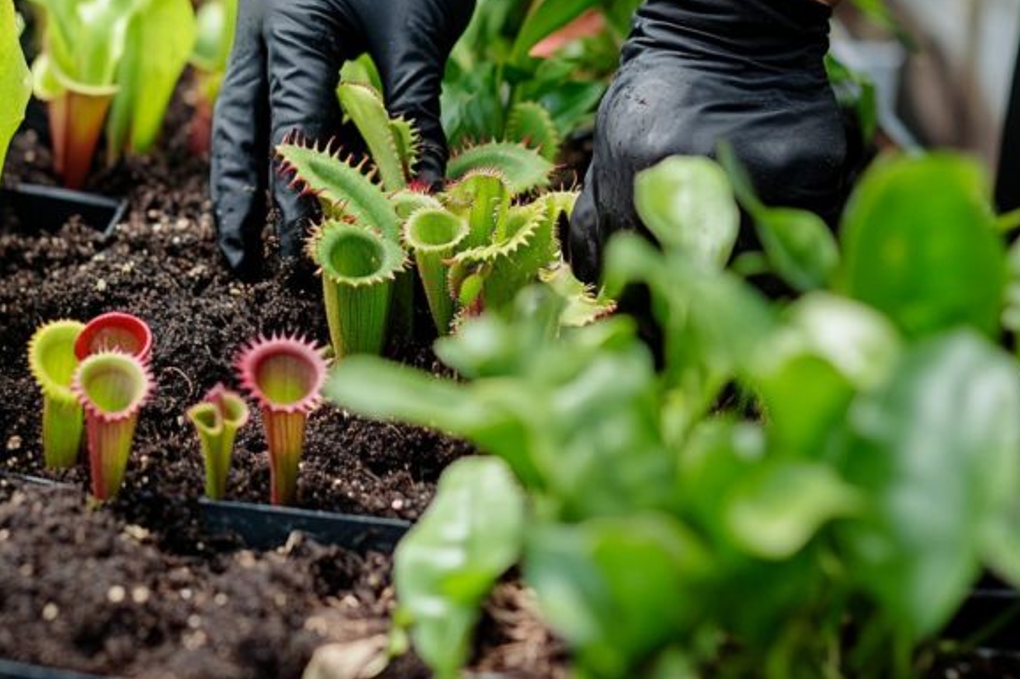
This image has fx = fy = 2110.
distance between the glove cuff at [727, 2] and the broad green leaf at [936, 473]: 31.5 centimetres.
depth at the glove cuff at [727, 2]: 85.1 centimetres.
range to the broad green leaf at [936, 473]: 57.4 centimetres.
